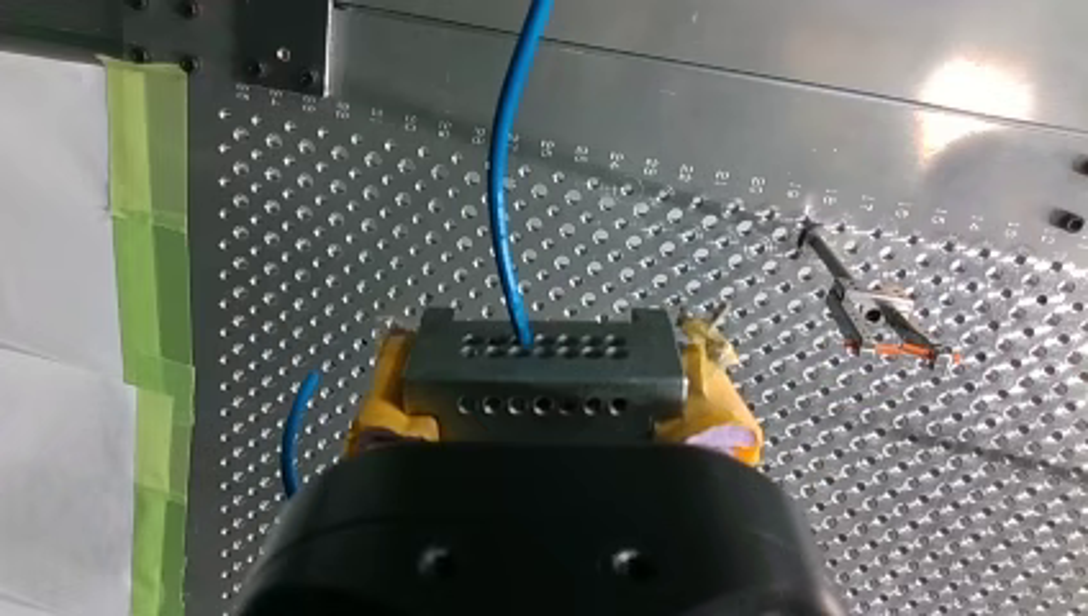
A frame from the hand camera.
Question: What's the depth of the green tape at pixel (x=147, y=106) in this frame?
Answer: 47.6 centimetres

